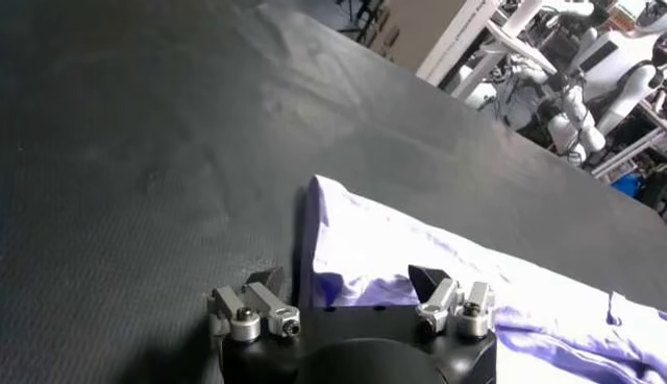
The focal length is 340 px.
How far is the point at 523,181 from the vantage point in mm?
530

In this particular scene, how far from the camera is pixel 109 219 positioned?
196 millimetres

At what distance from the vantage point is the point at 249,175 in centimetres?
26.8

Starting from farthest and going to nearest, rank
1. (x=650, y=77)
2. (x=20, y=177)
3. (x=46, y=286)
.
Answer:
(x=650, y=77)
(x=20, y=177)
(x=46, y=286)

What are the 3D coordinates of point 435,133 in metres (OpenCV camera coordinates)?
(0.141, -0.084, 0.476)

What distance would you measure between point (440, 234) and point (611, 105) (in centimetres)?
199.2

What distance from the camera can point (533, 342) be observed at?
11.15 inches

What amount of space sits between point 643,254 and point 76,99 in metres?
0.82

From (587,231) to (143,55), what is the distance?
63.9cm

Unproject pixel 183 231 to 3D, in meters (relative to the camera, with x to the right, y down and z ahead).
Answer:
(-0.094, 0.024, 0.214)

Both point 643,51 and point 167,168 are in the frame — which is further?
point 643,51

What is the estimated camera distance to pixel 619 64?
168.1cm

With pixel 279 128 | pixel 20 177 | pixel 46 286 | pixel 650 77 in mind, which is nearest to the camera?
pixel 46 286

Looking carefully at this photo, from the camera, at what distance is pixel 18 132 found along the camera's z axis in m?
0.20

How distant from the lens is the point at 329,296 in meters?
0.25

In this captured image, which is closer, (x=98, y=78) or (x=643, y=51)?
(x=98, y=78)

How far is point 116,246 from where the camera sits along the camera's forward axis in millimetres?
190

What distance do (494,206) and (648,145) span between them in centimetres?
400.4

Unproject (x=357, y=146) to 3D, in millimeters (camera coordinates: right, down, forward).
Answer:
(25, -49, 365)

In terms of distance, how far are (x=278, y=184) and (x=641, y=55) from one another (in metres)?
2.17

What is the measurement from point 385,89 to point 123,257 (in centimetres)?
39.4

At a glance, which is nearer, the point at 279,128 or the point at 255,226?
the point at 255,226

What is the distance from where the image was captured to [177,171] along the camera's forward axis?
0.24 meters
